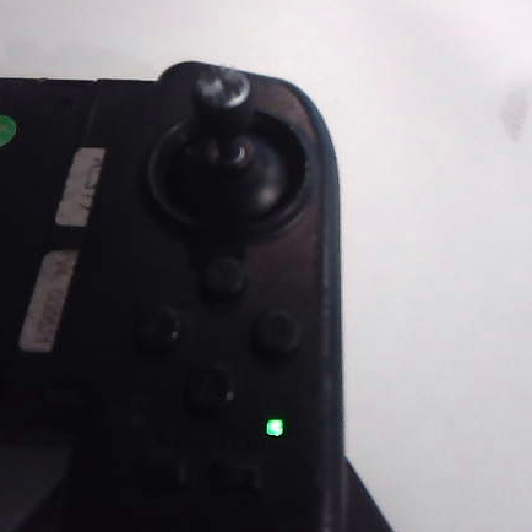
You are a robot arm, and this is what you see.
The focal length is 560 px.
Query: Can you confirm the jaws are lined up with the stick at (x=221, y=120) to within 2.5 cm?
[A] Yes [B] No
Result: [B] No
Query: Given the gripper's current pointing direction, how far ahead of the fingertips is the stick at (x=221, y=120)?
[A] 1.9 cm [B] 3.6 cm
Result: [A] 1.9 cm
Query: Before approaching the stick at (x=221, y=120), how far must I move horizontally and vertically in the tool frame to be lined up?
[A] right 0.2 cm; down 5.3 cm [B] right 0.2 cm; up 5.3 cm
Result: [B] right 0.2 cm; up 5.3 cm
